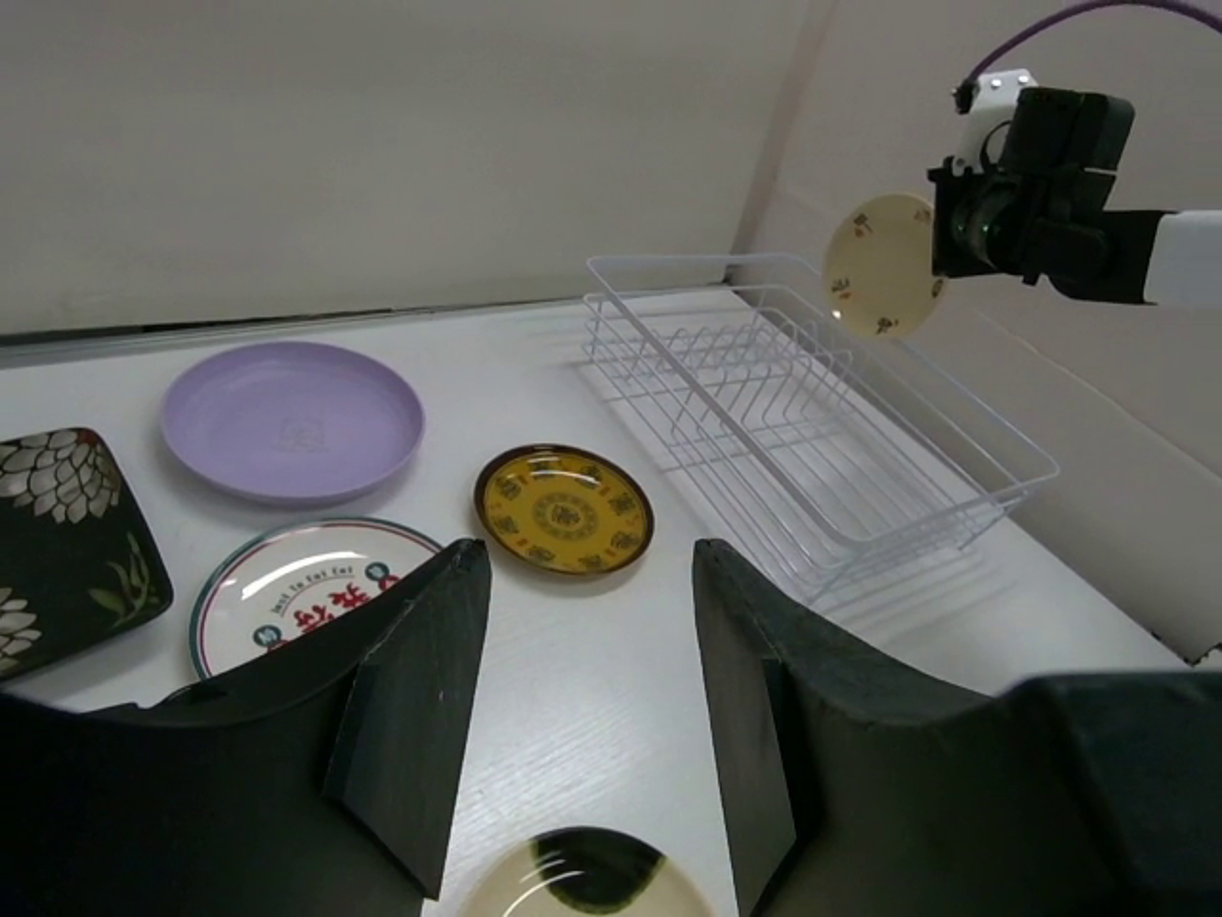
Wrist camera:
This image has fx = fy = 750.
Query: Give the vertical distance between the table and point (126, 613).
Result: ~17 mm
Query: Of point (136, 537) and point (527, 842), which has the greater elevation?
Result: point (136, 537)
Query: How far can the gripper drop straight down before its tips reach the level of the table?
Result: ~325 mm
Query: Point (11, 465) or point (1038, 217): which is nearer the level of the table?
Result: point (11, 465)
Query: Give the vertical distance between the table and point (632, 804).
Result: ~0 mm
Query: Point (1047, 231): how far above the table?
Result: ~316 mm
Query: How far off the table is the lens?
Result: ~432 mm
